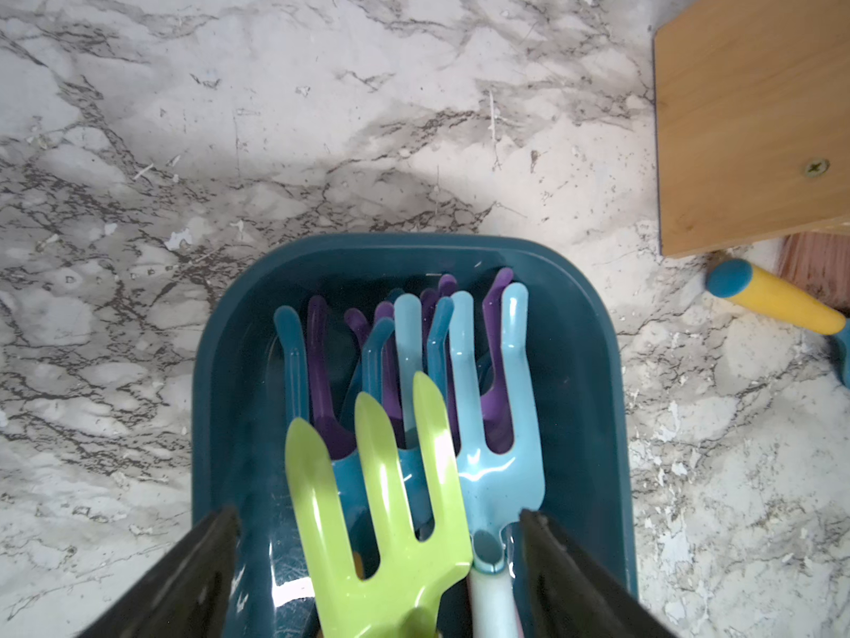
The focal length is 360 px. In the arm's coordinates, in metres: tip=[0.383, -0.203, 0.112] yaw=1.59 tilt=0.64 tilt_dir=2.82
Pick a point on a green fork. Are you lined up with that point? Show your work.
Green fork: pixel (383, 605)
Spot straight below the gripper: (349, 482)
Error right in the picture ≈ 0.008 m
Error up in the picture ≈ -0.033 m
Picture right, in the arm's axes = (cos(yaw), sin(yaw)) = (cos(1.59), sin(1.59)) = (-0.019, 1.000)
Picture up, in the arm's axes = (-sin(yaw), cos(yaw)) = (-1.000, -0.019)
Move = error right × picture right + error up × picture up = 0.008 × (-0.019, 1.000) + (-0.033) × (-1.000, -0.019) = (0.033, 0.009) m
New position = tip + move = (0.383, -0.203) + (0.033, 0.009) = (0.416, -0.194) m
Length of the move = √(0.033² + 0.009²) = 0.034 m
Lined up (within 0.02 m)? 0.034 ≥ 0.02, so no
